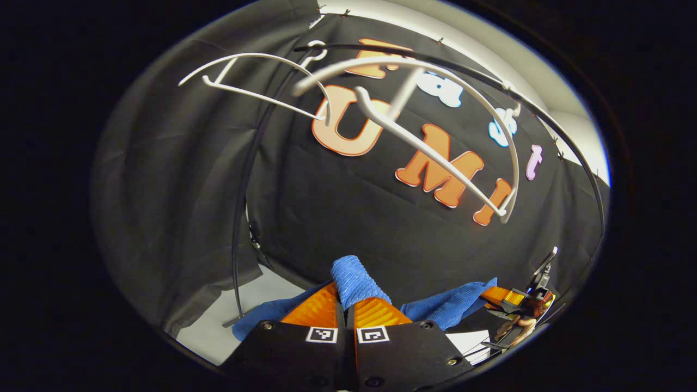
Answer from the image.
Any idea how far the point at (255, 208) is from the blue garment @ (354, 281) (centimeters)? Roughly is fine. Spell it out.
ninety-four centimetres
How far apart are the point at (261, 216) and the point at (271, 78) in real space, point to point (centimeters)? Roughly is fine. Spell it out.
eighty-six centimetres
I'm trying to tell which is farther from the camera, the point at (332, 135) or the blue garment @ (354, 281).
the point at (332, 135)
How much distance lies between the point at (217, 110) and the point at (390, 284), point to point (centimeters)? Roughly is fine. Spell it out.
one hundred thirty-four centimetres
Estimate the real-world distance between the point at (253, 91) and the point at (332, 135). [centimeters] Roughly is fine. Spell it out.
forty-five centimetres
